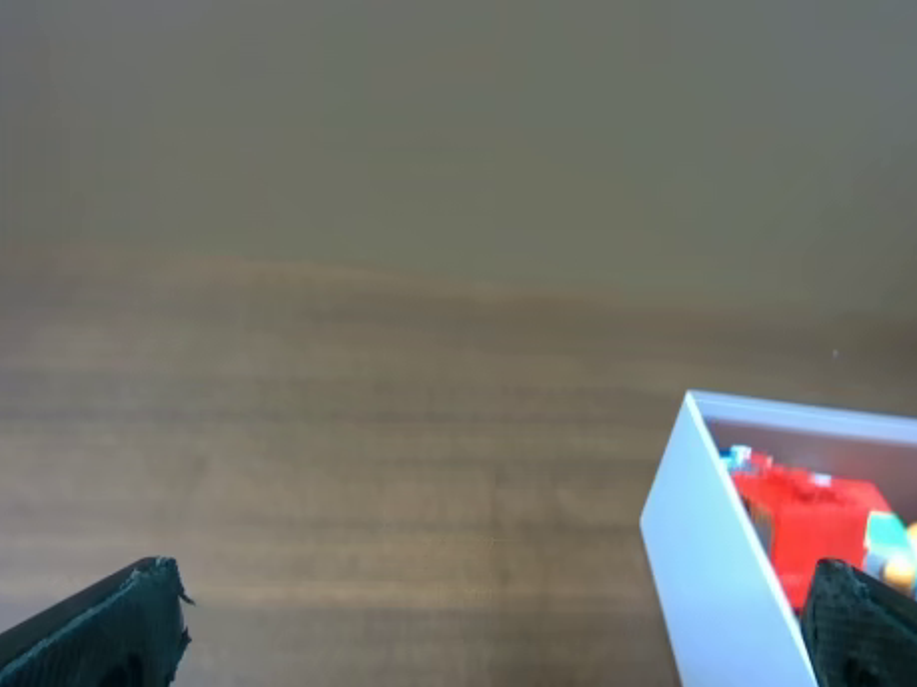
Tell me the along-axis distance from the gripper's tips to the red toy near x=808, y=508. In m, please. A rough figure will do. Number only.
0.14

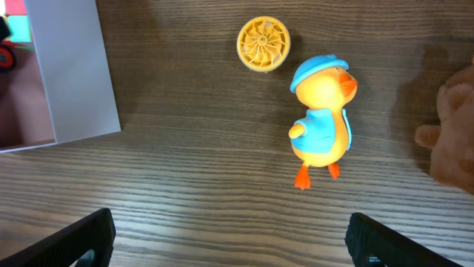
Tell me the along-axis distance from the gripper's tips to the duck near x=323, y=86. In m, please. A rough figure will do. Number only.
0.13

